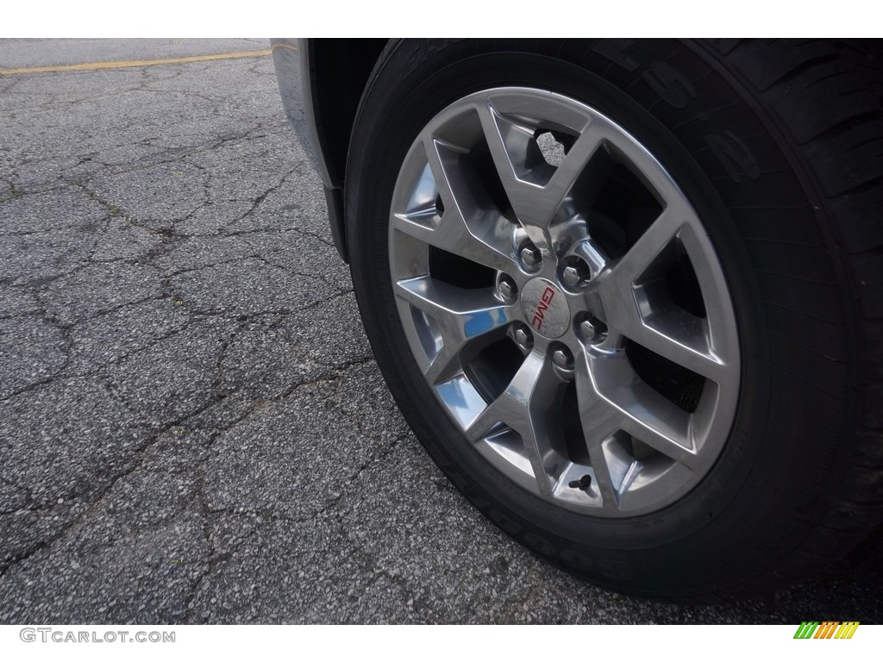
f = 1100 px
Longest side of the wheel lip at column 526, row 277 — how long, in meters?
0.5 meters

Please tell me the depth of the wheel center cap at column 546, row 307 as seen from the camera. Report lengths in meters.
1.4 meters

